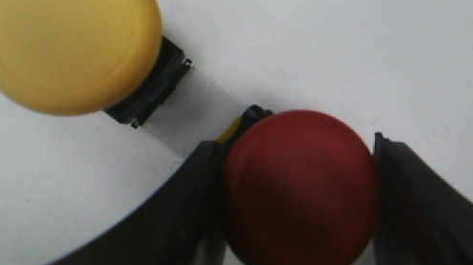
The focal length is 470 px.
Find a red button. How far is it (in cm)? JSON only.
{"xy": [301, 177], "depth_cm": 10.5}
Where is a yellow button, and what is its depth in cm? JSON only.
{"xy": [79, 32], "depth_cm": 10.3}
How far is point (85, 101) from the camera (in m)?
0.102
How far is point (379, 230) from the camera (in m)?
0.116
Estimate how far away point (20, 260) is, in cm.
16.1
